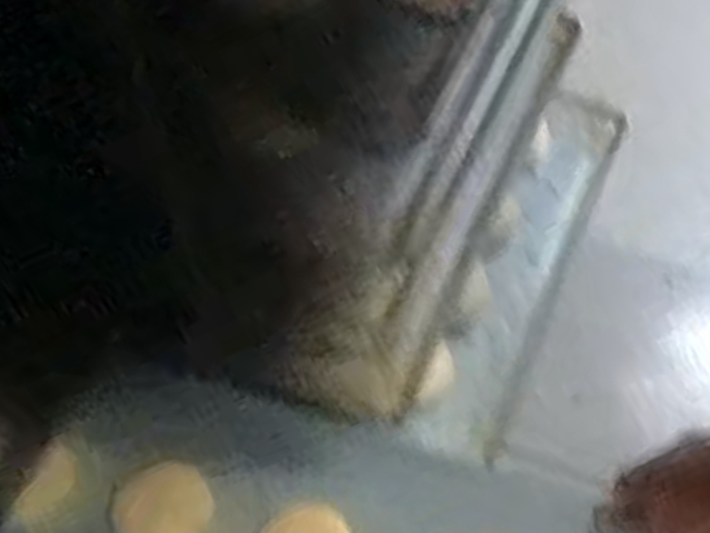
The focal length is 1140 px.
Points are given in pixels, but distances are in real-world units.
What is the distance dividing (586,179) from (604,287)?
0.261 feet

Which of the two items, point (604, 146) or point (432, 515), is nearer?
point (432, 515)

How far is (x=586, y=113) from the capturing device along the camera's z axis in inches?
31.48

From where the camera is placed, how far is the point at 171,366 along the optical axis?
58.9 cm

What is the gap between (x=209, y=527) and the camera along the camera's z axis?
55.5 cm

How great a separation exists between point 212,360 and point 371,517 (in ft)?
0.380

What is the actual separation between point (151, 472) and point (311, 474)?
0.261 ft

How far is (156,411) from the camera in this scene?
573 millimetres

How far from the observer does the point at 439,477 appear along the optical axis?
0.590 metres

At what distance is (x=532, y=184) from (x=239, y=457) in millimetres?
312

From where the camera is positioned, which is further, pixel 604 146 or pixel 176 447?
pixel 604 146

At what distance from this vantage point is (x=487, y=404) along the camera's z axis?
0.698m

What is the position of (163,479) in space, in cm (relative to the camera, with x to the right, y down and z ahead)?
(-9.4, 10.5, 56.2)

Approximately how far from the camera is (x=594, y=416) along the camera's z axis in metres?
0.696

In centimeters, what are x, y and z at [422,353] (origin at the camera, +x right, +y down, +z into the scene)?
(3.8, 4.8, 62.4)

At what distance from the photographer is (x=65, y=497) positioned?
547 millimetres

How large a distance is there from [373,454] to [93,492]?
141 millimetres

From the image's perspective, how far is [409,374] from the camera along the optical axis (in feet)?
2.029

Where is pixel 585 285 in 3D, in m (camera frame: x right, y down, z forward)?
(0.155, 0.013, 0.756)

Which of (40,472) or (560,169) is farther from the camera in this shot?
(560,169)

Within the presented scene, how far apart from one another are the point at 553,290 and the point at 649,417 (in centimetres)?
10.8
